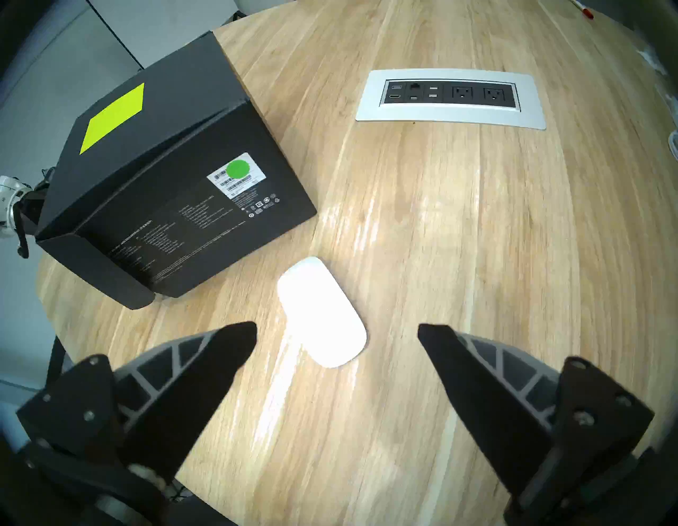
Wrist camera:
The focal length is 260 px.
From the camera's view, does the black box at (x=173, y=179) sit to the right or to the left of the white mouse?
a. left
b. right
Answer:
a.
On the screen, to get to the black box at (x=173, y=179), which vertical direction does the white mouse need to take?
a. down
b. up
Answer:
b.
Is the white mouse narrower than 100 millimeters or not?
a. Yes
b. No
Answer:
a.
